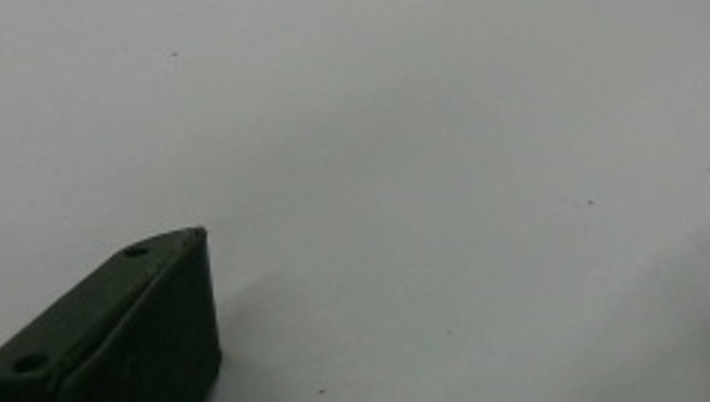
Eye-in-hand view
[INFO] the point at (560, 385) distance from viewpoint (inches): 3.9
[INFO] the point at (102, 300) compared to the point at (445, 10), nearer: point at (102, 300)
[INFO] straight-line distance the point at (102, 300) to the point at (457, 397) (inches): 2.1
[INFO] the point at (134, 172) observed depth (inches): 5.0
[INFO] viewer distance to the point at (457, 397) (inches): 3.9
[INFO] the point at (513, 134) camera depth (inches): 4.8
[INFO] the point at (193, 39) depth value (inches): 5.6
